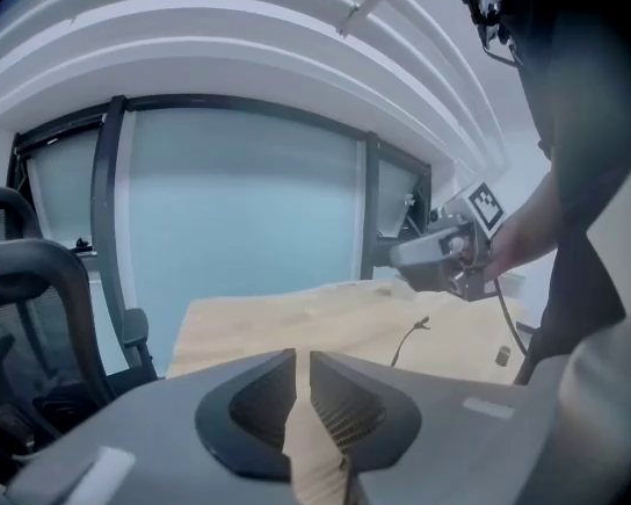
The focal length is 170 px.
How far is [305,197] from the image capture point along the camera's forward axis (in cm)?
117.5

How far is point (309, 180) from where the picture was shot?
1.170 metres

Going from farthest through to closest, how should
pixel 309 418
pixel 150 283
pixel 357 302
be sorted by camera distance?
pixel 150 283 → pixel 357 302 → pixel 309 418

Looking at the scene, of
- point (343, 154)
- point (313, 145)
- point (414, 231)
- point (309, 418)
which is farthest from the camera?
point (414, 231)

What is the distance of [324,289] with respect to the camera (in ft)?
2.632

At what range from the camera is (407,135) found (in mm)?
1222

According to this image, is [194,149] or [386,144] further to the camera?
[386,144]

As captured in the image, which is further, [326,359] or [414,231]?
[414,231]

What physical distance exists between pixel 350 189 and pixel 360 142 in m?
0.430

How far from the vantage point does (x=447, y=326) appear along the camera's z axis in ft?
1.526

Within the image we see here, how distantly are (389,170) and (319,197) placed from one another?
35.97 inches

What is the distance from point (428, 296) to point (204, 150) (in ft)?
4.643

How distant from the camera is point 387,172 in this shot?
1619mm

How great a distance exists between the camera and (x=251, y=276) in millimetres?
1057

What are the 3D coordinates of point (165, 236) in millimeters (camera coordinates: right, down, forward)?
(-837, -106, 786)

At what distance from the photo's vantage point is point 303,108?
39.16 inches

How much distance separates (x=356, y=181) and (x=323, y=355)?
145.7 cm

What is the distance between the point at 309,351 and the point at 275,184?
99.2 cm

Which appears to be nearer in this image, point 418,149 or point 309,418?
point 309,418

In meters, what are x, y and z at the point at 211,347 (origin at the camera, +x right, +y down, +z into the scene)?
(-0.242, 0.222, 0.334)

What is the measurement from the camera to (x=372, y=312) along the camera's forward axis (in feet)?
1.904

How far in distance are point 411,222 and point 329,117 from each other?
1.458m

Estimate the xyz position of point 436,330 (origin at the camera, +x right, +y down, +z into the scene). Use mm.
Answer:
(376, 231, 451)
